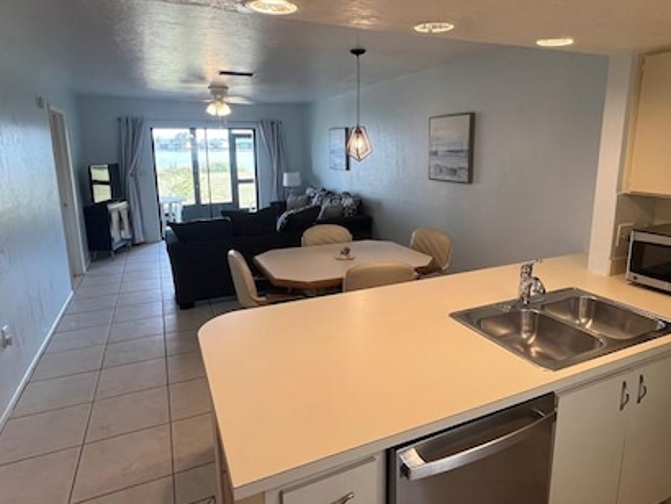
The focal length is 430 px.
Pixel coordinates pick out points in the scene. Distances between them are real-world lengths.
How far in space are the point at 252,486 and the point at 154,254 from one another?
20.6 feet

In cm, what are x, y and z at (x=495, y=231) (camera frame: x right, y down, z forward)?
(142, -20, 378)

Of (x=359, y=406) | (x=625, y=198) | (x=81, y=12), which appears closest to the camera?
(x=359, y=406)

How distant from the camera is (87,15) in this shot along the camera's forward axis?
2.73m

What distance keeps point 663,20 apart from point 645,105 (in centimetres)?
62

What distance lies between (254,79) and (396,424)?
4.92m

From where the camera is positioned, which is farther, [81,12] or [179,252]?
[179,252]

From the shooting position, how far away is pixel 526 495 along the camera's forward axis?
4.40ft

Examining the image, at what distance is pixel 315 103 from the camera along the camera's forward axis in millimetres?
7647

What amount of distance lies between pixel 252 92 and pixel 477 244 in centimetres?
413

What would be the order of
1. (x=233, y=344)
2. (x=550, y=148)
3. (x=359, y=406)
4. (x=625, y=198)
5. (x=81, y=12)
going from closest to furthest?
(x=359, y=406) → (x=233, y=344) → (x=625, y=198) → (x=81, y=12) → (x=550, y=148)

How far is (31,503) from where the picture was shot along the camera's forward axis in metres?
2.07

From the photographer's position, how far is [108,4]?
2512 mm

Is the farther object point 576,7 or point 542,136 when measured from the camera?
point 542,136

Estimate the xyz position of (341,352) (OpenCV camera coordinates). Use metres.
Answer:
(0.02, 0.33, 1.47)

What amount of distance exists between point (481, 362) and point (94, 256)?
21.2ft

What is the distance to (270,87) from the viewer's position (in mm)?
5839

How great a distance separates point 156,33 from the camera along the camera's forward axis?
10.4 ft

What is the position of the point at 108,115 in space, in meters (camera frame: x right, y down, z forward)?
(-3.63, -2.23, 6.97)

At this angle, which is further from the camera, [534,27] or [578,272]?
[578,272]

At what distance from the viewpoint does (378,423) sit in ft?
3.63

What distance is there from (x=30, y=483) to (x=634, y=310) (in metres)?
2.84

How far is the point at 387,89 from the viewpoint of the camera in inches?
203
